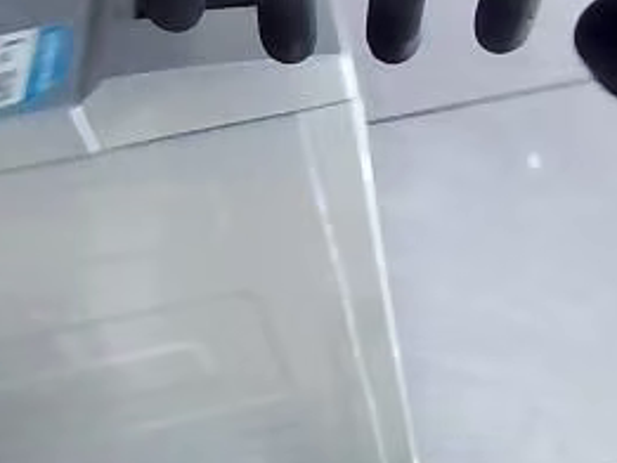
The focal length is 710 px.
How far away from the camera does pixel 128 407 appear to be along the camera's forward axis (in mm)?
575

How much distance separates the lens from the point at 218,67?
1.153ft

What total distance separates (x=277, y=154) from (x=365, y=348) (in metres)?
0.20

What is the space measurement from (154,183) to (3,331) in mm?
161

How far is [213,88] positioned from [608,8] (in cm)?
30.9

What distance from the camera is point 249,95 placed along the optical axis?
363 millimetres

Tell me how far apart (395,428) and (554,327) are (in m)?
0.28

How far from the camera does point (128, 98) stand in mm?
364

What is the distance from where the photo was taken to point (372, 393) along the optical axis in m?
0.59

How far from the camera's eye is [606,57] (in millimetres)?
66

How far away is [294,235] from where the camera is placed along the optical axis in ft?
1.44

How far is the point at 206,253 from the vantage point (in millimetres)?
449

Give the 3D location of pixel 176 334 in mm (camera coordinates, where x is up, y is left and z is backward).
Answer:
(-66, 85, -508)

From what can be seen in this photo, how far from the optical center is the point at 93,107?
0.37 metres

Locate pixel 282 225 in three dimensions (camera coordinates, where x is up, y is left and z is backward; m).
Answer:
(0.005, 0.014, -0.432)

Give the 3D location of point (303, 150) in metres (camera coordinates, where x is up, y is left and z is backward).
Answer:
(0.045, 0.002, -0.389)
